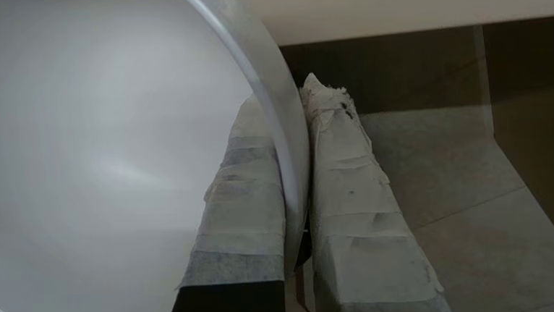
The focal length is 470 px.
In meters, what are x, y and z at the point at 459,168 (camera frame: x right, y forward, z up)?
(0.445, 1.159, -0.028)

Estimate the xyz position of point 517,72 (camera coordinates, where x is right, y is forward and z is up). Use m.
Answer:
(0.402, 0.786, 0.141)

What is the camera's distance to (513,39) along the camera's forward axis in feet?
2.528

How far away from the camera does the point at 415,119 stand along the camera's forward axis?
1.132m

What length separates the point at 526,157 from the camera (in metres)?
0.830

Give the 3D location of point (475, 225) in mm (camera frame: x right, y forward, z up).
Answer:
(501, 1211, -174)

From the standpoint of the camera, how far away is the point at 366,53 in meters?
1.090

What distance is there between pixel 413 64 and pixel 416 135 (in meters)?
0.174

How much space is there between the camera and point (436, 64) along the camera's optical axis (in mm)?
1071

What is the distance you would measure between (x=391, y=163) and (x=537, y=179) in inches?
16.95

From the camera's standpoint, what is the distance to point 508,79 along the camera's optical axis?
853 millimetres

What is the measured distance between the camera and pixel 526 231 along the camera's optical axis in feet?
3.913

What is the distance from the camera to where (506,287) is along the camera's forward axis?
1264 millimetres

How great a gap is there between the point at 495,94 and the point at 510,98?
0.141 meters

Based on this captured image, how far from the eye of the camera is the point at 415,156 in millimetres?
1169
